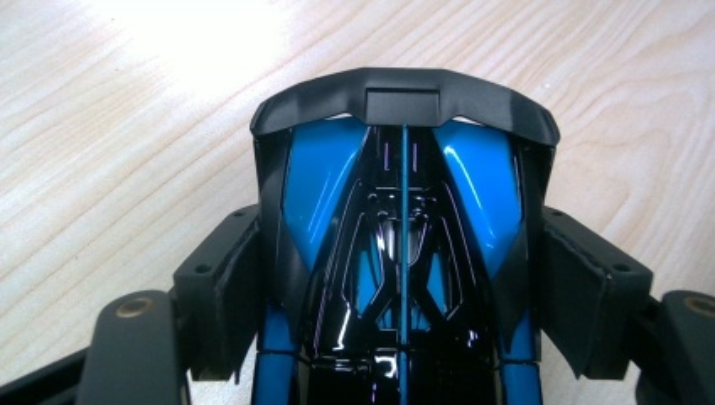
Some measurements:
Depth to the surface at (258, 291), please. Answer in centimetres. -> Around 8.2 cm.
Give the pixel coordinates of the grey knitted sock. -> No grey knitted sock in view, so I can't say.
